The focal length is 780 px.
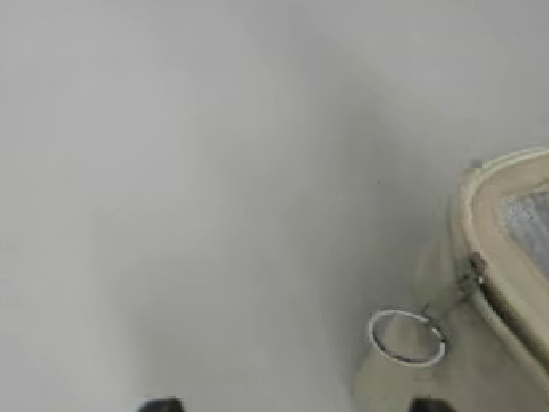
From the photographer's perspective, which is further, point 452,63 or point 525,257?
point 452,63

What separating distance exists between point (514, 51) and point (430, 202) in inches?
6.69

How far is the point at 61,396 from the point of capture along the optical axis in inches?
13.78

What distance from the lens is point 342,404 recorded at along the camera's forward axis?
371mm

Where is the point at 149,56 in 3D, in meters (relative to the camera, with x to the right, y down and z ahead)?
(-0.079, -0.094, 0.504)

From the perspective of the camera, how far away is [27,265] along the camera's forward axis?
390mm

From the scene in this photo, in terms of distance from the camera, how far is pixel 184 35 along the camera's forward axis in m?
0.521

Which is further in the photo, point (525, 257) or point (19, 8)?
point (19, 8)

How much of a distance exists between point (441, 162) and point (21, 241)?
0.252 m

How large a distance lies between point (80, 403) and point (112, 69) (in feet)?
0.733

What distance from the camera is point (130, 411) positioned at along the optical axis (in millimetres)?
351

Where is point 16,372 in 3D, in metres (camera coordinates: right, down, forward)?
(-0.116, 0.075, 0.354)

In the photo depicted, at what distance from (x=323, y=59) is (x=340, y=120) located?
0.184 feet

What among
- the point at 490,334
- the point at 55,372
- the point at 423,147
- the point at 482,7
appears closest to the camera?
the point at 490,334

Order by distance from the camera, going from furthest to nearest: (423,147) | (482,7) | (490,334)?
(482,7), (423,147), (490,334)

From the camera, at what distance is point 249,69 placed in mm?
512

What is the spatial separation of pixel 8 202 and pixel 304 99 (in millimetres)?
192

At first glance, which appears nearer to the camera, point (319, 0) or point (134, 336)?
point (134, 336)

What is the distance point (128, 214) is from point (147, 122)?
71 millimetres

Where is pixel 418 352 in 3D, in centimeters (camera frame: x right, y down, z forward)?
(5.4, 5.4, 29.0)

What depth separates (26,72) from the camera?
47.7 centimetres

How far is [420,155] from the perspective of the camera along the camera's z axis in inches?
19.19

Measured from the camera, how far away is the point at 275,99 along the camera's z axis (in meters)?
0.497
